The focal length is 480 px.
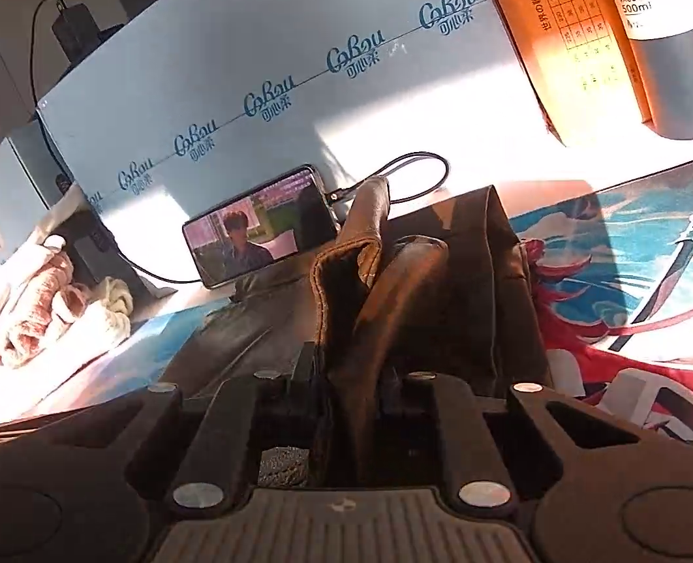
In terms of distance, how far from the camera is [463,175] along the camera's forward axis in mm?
417

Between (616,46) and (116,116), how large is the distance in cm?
47.3

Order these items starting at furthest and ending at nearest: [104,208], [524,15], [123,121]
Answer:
[104,208] → [123,121] → [524,15]

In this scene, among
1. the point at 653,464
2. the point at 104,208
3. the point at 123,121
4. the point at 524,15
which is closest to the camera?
the point at 653,464

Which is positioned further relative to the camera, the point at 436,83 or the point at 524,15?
the point at 436,83

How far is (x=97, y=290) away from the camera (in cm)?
50.8

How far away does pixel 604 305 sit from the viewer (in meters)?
0.21

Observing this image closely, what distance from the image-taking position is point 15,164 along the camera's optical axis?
19.61 inches

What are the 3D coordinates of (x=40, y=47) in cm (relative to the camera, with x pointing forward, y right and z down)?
(233.6, -192.2, -141.7)

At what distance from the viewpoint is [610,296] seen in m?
0.21

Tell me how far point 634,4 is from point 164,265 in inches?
20.48

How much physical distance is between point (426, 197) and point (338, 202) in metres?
0.08

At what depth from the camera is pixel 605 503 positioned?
0.05 metres

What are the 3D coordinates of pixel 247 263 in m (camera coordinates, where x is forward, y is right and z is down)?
(0.474, -0.097, -0.017)

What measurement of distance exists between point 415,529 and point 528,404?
34 millimetres

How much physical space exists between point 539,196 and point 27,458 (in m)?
0.34

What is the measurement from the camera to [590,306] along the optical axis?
0.697 ft

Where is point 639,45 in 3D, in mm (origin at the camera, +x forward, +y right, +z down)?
(268, 210, -161)

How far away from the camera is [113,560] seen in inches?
1.78

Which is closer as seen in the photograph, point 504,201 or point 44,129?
point 504,201

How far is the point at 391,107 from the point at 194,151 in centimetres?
19.6

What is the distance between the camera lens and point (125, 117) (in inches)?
17.28
